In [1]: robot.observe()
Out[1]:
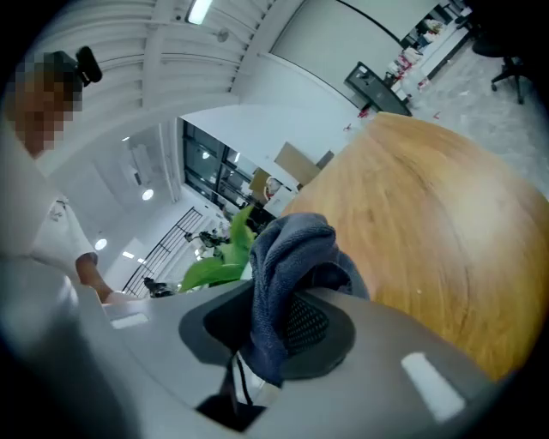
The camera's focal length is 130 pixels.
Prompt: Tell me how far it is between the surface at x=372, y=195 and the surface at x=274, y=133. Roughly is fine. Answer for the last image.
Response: About 11 ft.

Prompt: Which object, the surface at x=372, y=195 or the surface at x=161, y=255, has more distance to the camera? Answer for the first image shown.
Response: Looks like the surface at x=161, y=255.

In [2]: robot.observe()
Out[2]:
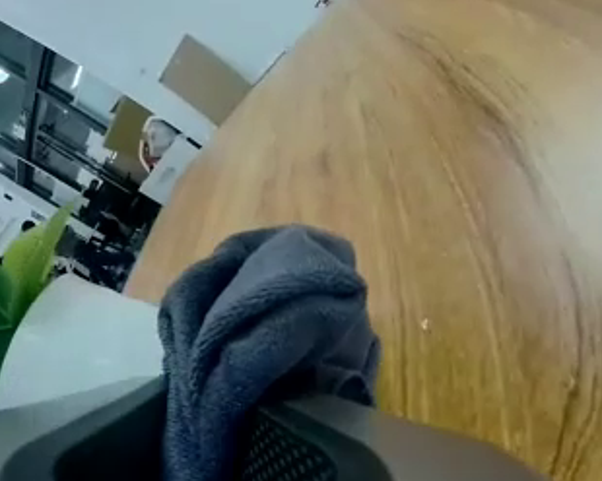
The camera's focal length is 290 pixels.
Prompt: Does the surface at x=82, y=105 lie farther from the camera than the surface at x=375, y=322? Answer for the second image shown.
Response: yes

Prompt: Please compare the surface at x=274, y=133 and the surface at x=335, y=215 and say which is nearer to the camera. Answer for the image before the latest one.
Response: The surface at x=335, y=215 is closer.

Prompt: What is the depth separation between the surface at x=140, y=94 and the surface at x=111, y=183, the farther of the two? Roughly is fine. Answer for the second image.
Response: Close to 3 ft.

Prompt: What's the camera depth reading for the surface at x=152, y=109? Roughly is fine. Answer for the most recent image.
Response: About 10 ft from the camera.

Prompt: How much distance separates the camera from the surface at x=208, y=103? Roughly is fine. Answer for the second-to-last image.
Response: I'd say 6 ft.

